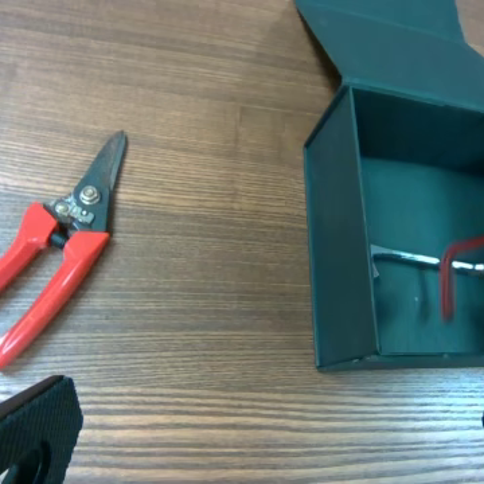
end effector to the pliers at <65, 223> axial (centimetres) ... 18
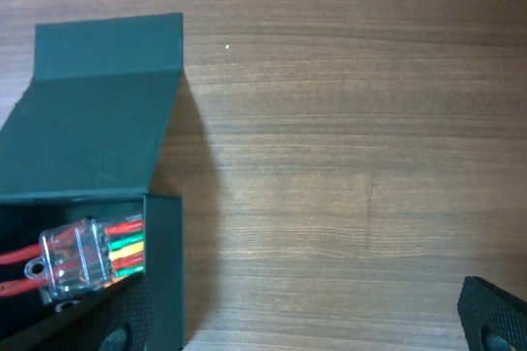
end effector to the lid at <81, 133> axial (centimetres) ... 27
